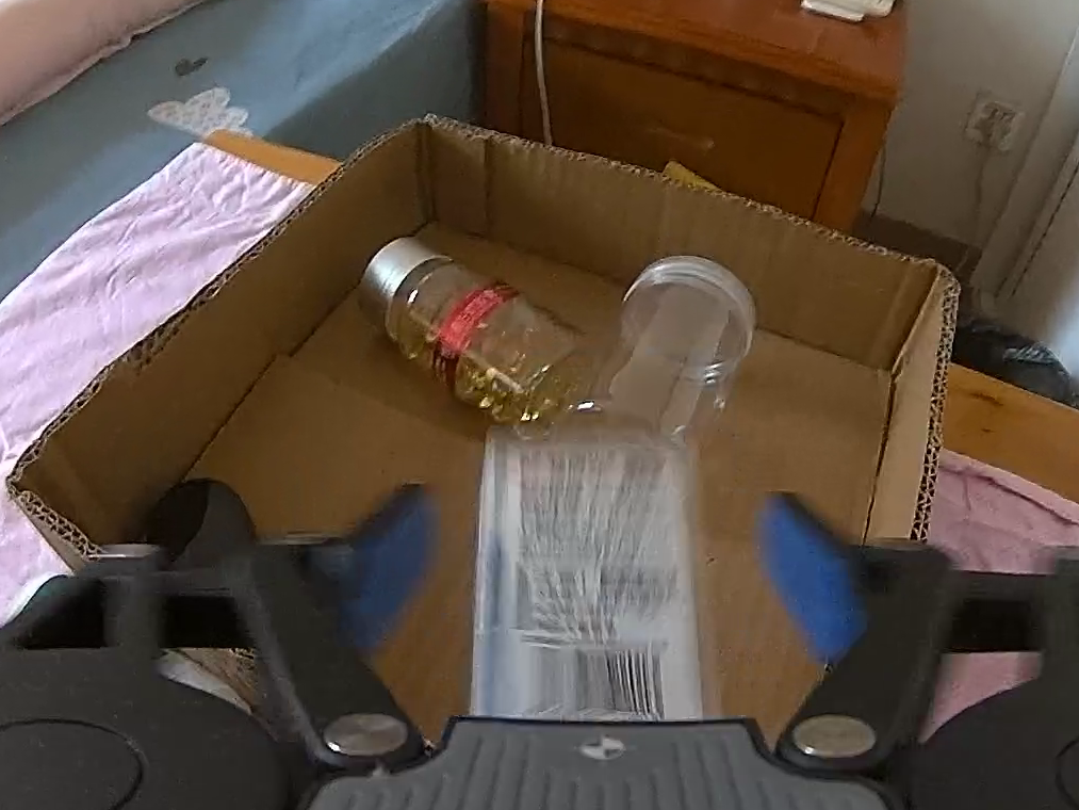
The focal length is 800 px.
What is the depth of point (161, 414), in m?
0.249
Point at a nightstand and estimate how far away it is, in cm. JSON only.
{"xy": [703, 69], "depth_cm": 82.0}
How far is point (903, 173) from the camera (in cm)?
123.2
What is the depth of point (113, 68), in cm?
69.0
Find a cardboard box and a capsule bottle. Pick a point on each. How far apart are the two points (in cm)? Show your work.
Cardboard box: pixel (922, 399), depth ~ 26.8 cm
Capsule bottle: pixel (470, 336), depth ~ 28.3 cm
Gap in the image plane ~ 16.4 cm
Depth gap = 28.3 - 26.8 = 1.5 cm
Straight-line distance = sqrt(gap in the image plane**2 + depth gap**2) = sqrt(16.4**2 + 1.5**2) = 16.5 cm
